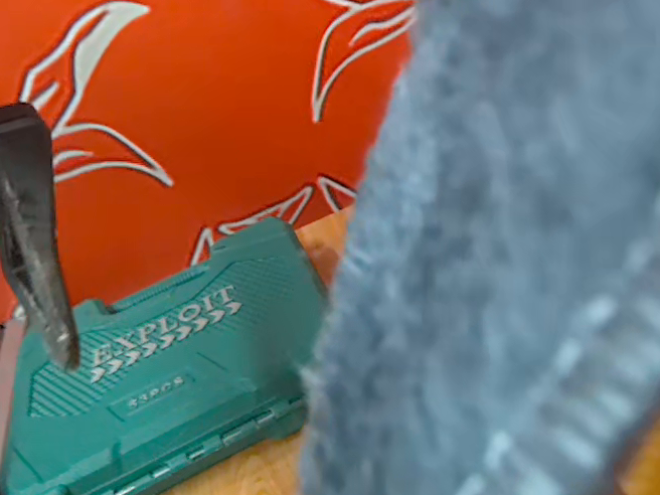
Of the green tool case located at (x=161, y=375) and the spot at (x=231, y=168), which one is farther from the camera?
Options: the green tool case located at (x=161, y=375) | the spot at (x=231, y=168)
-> the spot at (x=231, y=168)
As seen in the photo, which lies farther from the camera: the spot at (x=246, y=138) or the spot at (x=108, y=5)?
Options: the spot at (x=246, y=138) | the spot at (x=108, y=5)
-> the spot at (x=246, y=138)
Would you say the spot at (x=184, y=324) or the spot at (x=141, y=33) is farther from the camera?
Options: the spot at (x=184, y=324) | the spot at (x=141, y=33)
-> the spot at (x=141, y=33)
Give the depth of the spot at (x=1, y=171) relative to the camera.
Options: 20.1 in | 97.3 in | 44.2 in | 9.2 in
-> 9.2 in
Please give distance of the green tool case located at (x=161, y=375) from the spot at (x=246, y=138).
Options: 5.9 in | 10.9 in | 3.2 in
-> 10.9 in
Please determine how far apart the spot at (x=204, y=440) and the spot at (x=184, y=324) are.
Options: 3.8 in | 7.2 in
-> 3.8 in
